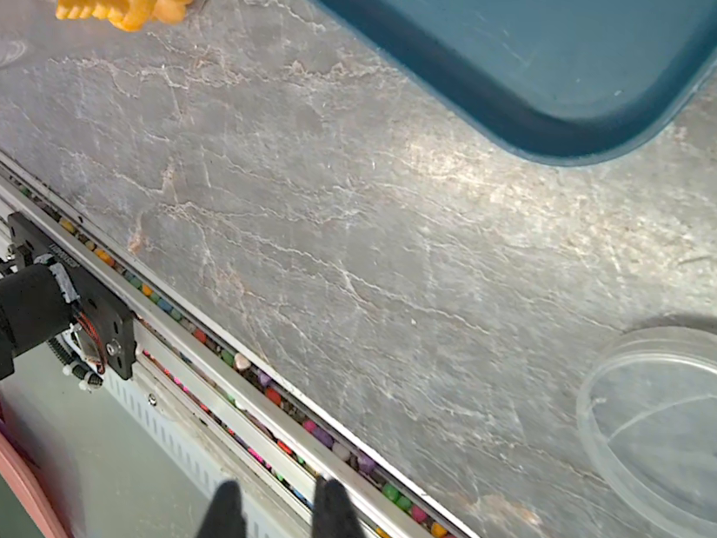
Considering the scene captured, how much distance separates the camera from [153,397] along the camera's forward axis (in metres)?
0.462

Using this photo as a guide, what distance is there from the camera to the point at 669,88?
0.165 meters

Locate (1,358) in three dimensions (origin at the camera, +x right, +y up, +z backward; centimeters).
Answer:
(-27.7, -6.5, -42.9)

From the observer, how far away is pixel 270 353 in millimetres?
340

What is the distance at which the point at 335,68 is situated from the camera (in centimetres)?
23.2

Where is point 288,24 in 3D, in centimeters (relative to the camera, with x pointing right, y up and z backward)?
(-3.0, 9.7, -23.6)

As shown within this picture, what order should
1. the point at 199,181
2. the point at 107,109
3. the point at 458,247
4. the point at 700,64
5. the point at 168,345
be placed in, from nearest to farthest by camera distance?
1. the point at 700,64
2. the point at 458,247
3. the point at 199,181
4. the point at 107,109
5. the point at 168,345

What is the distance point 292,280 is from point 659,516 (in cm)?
16.9

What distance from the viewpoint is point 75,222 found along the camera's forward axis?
44.5 cm

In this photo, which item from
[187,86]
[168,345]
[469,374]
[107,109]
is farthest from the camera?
[168,345]

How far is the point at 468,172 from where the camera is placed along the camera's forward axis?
21.6 cm

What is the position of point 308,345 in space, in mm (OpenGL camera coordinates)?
(-28, -36, -315)

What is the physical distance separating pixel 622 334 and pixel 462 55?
0.327ft

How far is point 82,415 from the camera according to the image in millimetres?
601

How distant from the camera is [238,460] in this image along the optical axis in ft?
1.370

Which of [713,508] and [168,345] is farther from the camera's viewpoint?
[168,345]

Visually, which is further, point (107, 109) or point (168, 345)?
point (168, 345)

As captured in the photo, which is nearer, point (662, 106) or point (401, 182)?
point (662, 106)

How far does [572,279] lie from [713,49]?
83 mm

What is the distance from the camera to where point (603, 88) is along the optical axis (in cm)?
17.6

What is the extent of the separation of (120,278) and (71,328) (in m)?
0.108

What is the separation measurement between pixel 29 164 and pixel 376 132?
37.6cm

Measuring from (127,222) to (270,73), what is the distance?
0.191m
